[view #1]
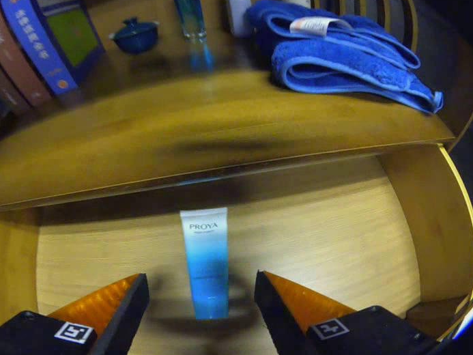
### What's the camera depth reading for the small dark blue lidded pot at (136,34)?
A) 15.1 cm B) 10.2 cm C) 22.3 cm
C

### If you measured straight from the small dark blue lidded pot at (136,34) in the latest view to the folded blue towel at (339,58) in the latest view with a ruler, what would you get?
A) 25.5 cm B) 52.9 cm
A

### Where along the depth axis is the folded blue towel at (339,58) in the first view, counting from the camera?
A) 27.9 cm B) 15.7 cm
B

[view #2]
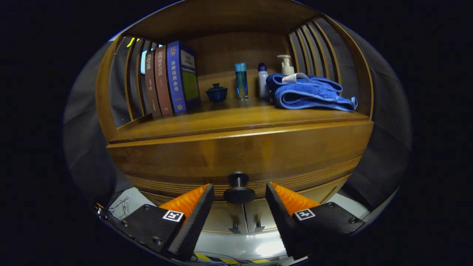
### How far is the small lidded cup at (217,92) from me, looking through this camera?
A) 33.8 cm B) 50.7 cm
A

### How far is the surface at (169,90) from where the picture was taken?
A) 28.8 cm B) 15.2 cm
A

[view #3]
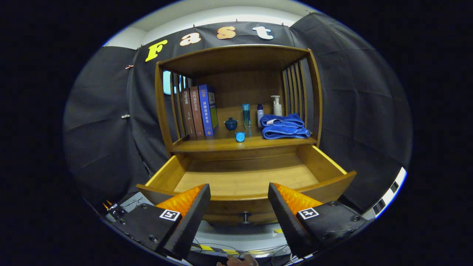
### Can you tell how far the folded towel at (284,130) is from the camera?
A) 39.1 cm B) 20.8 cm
A

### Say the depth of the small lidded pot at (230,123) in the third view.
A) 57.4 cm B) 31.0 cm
A

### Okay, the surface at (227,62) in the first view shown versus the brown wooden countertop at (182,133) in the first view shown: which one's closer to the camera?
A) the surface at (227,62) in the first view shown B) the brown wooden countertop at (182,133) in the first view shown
B

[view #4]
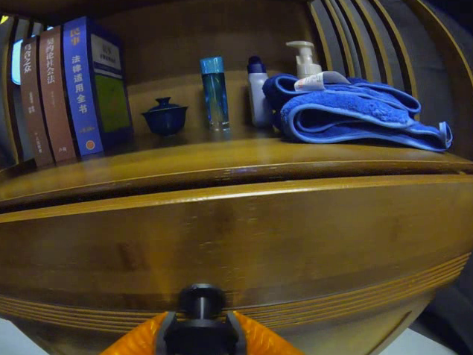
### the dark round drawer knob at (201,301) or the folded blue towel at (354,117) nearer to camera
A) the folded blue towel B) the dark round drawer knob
B

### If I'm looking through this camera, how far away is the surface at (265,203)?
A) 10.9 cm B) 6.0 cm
A

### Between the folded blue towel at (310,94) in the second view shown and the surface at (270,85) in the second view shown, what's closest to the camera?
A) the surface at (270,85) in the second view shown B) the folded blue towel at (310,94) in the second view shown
B

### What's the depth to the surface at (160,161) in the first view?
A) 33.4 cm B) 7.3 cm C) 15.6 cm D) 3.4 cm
C

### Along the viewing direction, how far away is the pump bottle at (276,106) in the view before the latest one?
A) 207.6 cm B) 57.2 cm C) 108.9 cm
B

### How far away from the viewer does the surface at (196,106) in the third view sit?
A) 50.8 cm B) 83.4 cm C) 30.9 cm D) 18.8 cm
A

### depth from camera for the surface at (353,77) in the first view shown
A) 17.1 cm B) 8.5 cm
A

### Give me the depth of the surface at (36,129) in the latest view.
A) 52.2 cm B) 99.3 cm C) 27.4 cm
C

